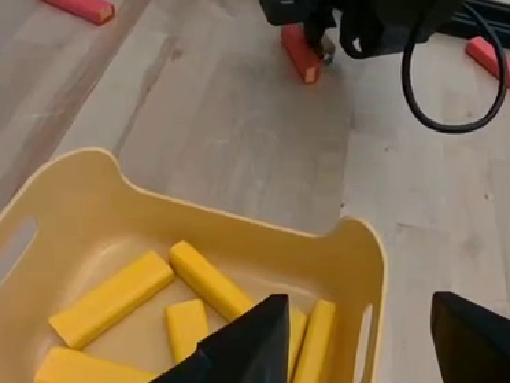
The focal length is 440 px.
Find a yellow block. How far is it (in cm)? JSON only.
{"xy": [143, 279], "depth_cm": 28.1}
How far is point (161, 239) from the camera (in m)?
0.305
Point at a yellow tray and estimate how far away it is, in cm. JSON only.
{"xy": [78, 221], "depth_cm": 27.6}
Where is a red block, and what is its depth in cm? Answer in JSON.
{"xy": [477, 48], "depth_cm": 51.7}
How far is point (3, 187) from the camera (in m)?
0.319
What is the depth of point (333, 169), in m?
0.387
